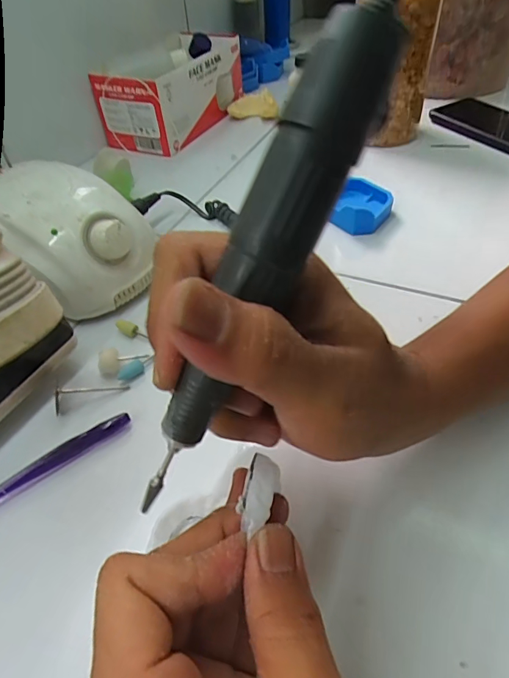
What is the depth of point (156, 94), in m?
0.543
